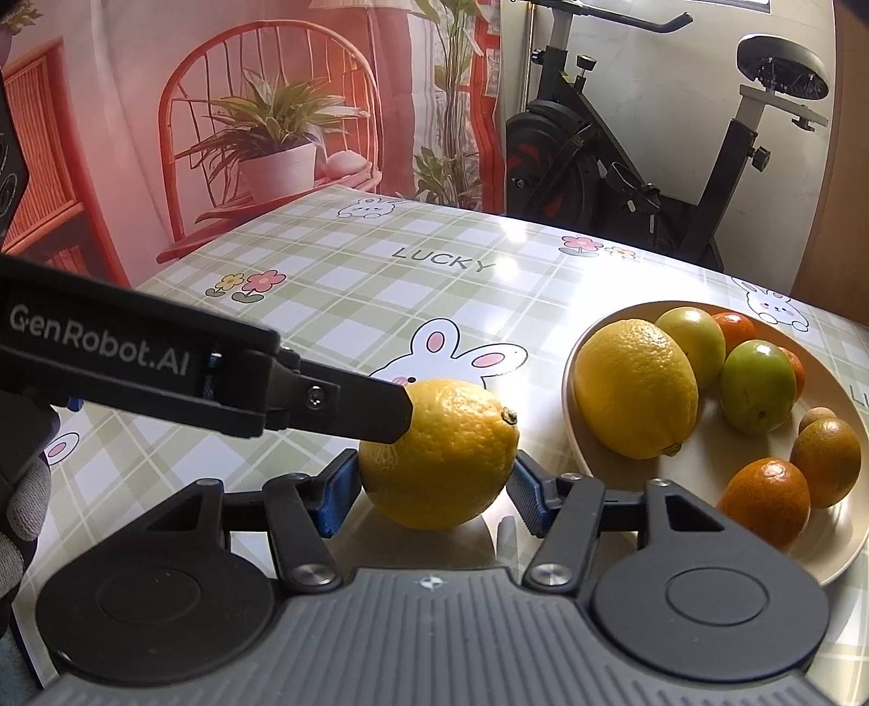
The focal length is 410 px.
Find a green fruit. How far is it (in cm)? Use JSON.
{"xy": [759, 383], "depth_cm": 14.3}
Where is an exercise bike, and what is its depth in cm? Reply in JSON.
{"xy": [571, 177], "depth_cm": 98.7}
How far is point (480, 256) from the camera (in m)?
0.34
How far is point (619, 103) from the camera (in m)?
1.00
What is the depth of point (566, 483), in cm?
9.3
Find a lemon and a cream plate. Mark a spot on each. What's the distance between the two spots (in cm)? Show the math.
Lemon: pixel (448, 469), depth: about 10.6 cm
Cream plate: pixel (716, 452), depth: about 15.9 cm
Offset across the image: about 13.6 cm
Depth offset = 15.9 - 10.6 = 5.3 cm
Total distance = sqrt(offset across the image^2 + depth offset^2) = sqrt(13.6^2 + 5.3^2) = 14.6 cm
